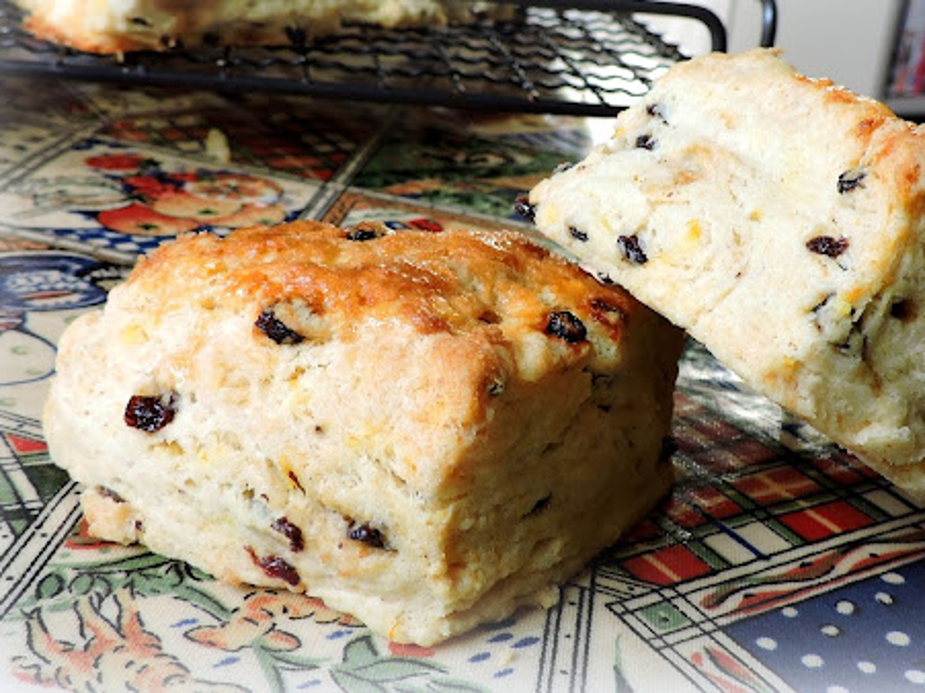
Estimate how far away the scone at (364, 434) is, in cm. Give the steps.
Edges: (42, 430), (670, 430)
Actual size ≈ 10.2 cm
Apparent size = 670 - 42 = 628 px
Focal length ≈ 1820 px
Depth = focal length * actual size / apparent size = 1820 * 10.2 / 628 = 29.6 cm
